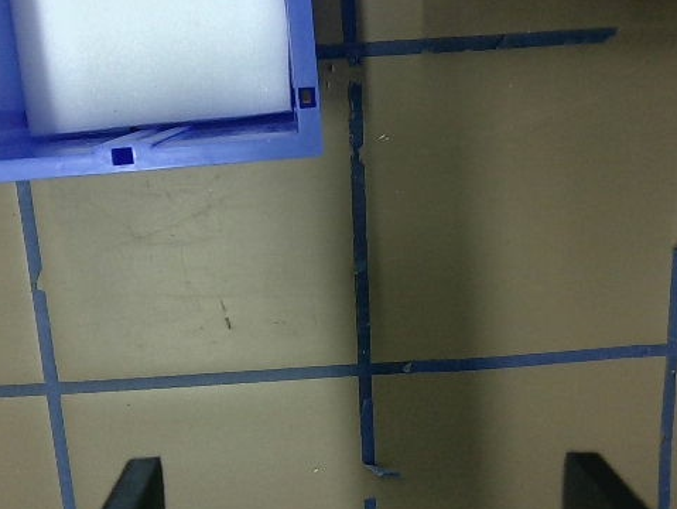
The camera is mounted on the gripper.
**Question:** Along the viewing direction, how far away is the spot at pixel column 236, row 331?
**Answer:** About 19.6 in from the camera.

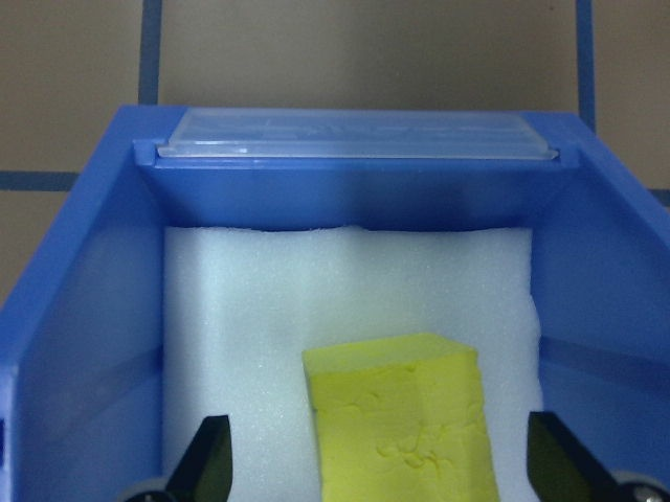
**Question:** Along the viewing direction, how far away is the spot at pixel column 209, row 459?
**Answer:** About 4.7 in from the camera.

